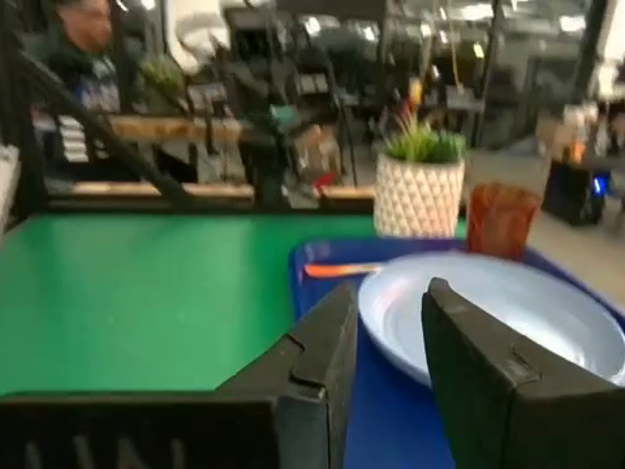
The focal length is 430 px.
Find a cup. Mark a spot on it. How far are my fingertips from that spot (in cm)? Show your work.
Where the fingertips would meet: pixel (400, 307), depth ≈ 10.9 cm
Cup: pixel (504, 206), depth ≈ 50.2 cm
Ahead = object depth - fingertip depth = 50.2 - 10.9 = 39.3 cm
Right of the fingertips ≈ 16.1 cm
Down from the fingertips ≈ -5.2 cm
Straight-line distance = √(ahead² + right² + down²) = √(39.3² + 16.1² + (-5.2)²) = 42.8 cm
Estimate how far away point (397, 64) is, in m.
4.94
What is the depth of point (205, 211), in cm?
71.1
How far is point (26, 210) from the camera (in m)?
0.64
